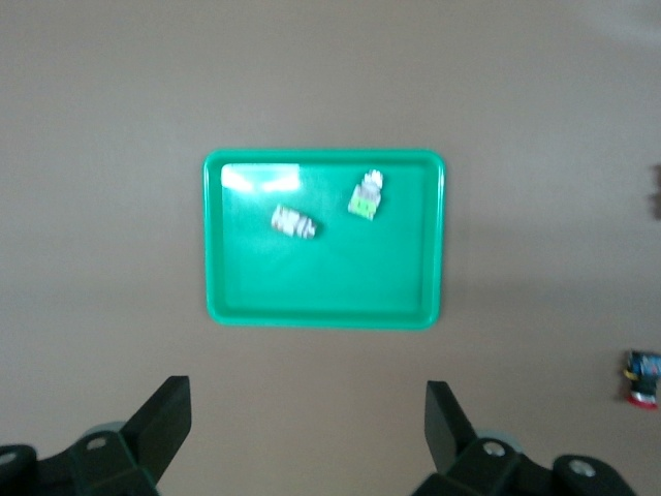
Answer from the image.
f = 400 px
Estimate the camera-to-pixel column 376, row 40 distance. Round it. 55 centimetres
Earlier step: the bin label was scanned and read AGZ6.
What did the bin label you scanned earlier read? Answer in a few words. It read AGZ6.
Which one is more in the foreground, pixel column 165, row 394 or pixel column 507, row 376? pixel column 165, row 394
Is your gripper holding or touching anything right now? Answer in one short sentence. No, the gripper is open and isn't holding or touching anything.
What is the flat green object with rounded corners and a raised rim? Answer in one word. Tray
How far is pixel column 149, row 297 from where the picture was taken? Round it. 62 centimetres
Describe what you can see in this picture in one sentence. A green tray holding two small whitish objects sits on a plain greyish-beige surface, with black gripper fingers at the bottom and a small dark, blue and red object at the right edge.
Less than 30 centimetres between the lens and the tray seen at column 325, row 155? no
